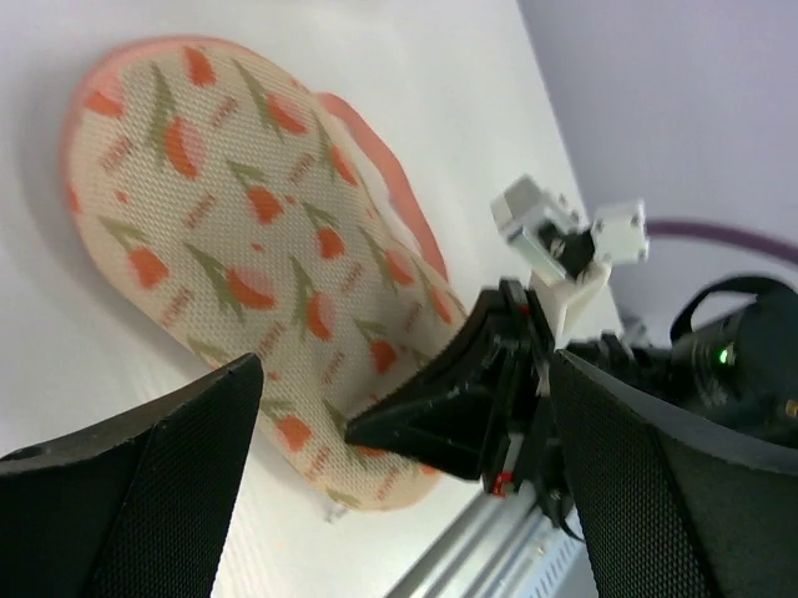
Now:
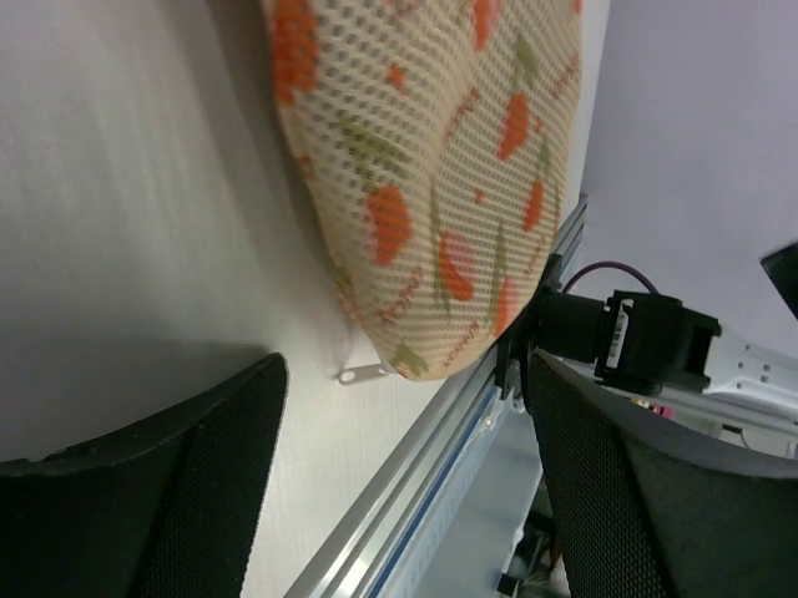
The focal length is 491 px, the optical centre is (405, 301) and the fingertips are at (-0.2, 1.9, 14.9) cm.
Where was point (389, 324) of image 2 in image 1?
[314, 479]
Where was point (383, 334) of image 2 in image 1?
[315, 485]
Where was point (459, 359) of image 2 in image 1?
[395, 494]
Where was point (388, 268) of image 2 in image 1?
[300, 452]
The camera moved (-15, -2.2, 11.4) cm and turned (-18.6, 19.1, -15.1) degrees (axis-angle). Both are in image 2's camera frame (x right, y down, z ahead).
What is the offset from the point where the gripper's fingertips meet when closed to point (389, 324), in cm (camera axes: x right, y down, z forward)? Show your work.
Match in image 1: (314, 479)
Lens distortion: small
With the camera's turn undone = (314, 479) rotated by (18.6, -19.1, 15.1) degrees = (110, 270)
Disparity in x = 110 - 389 = -279 px
Pixels from centre = 110 - 405 = -295 px
Depth = (focal length * move right - pixels from centre * move ahead) / disparity = (491 * (-15) - (-295) * 11.4) / (-279) = (-7365 - (-3363)) / (-279) = -4002 / (-279) = 14.3 cm
Right of the camera = (x - centre x) * depth / focal length = (389 - 405) * 14.3 / 491 = -0.5 cm
Down from the camera = (y - centre y) * depth / focal length = (324 - 301) * 14.3 / 491 = 0.7 cm
From the fingertips = (right, down, depth) - fingertips = (-0.5, 0.7, 14.3) - (-0.2, 1.9, 14.9) = (-0.3, -1.2, -0.6) cm
Is that point where the fingertips would close? maybe
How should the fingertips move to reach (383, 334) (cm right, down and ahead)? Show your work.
Match in image 1: (315, 485)
Lens distortion: small
With the camera's turn undone = (315, 485) rotated by (18.6, -19.1, 15.1) degrees = (110, 277)
Disparity in x = 110 - 383 = -273 px
Pixels from centre = 110 - 405 = -295 px
Depth = (focal length * move right - pixels from centre * move ahead) / disparity = (491 * (-15) - (-295) * 11.4) / (-273) = (-7365 - (-3363)) / (-273) = -4002 / (-273) = 14.7 cm
Right of the camera = (x - centre x) * depth / focal length = (383 - 405) * 14.7 / 491 = -0.7 cm
Down from the camera = (y - centre y) * depth / focal length = (334 - 301) * 14.7 / 491 = 1.0 cm
From the fingertips = (right, down, depth) - fingertips = (-0.7, 1.0, 14.7) - (-0.2, 1.9, 14.9) = (-0.5, -0.9, -0.2) cm
Is that point where the fingertips would close? maybe
